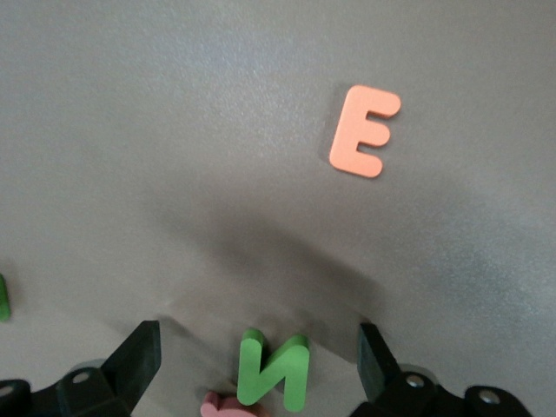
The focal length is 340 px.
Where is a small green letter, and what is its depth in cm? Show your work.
Location: (287, 364)
Endpoints: (238, 366), (307, 374)
Size in pixels = √((307 − 238)² + (374 − 366)²) = 69 px
Physical size ≈ 3.0 cm
Depth = focal length × physical size ÷ size in pixels = 340 × 3.0 ÷ 69 = 14.8 cm
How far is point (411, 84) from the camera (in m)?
0.128
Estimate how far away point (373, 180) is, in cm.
13.5
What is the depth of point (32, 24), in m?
0.137
